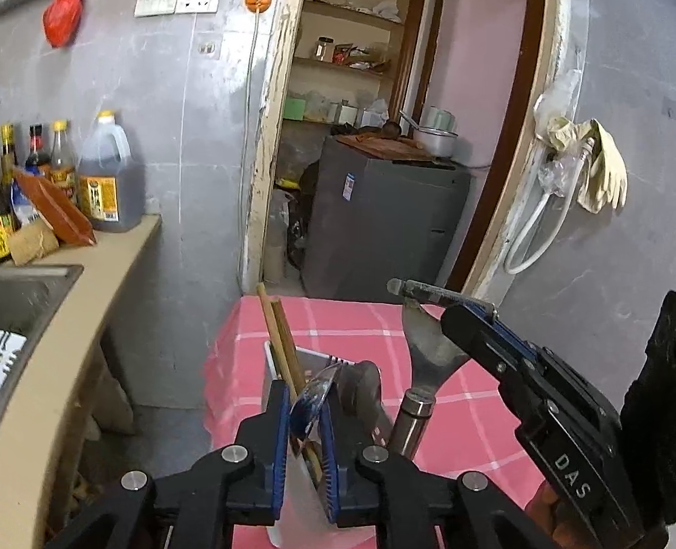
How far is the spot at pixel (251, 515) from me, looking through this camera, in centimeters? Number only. 5.7
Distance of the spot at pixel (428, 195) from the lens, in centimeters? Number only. 121.3
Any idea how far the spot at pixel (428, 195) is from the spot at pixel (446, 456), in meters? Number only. 1.055
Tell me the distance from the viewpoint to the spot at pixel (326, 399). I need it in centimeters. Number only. 10.3
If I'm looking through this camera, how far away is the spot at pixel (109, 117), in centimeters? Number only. 46.0
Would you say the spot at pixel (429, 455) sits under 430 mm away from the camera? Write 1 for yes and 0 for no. 1
